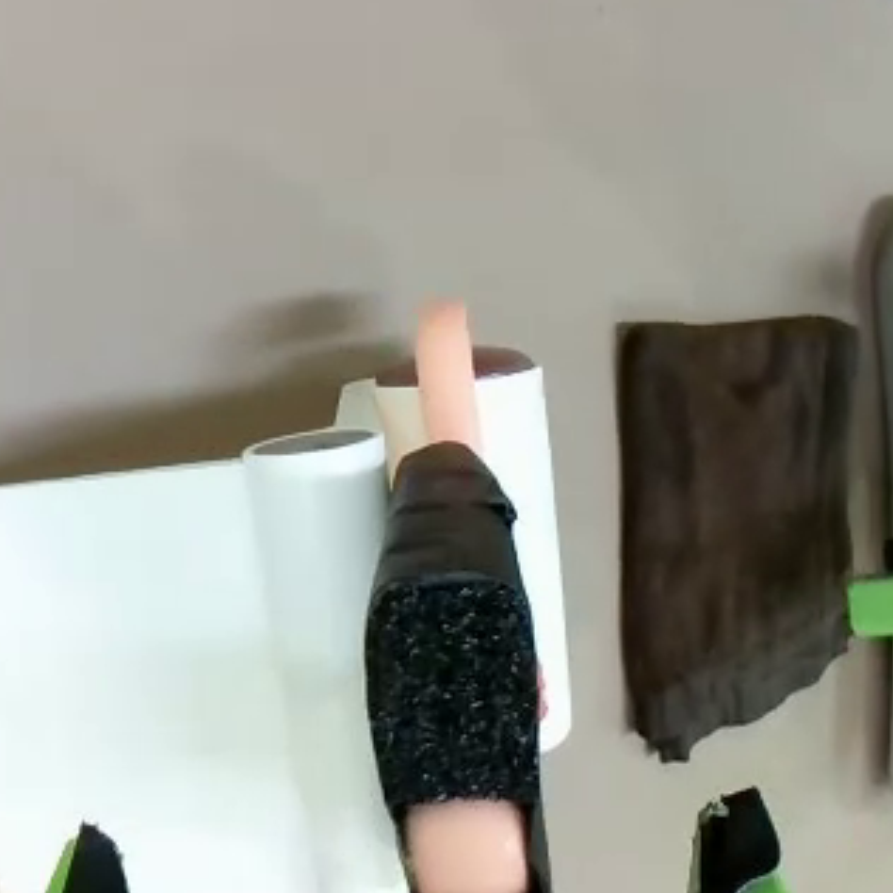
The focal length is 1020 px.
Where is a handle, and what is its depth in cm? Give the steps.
Position in the image: (459, 778)
Endpoints: (368, 709), (540, 696)
Size in the image = sqrt((540 - 368)**2 + (709 - 696)**2) = 172 px
Physical size ~ 2.1 cm
Distance = focal length * physical size / size in the image = 1020 * 2.1 / 172 = 12.5 cm
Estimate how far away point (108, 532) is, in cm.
20.3
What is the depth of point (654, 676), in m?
0.366
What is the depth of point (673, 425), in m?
0.357
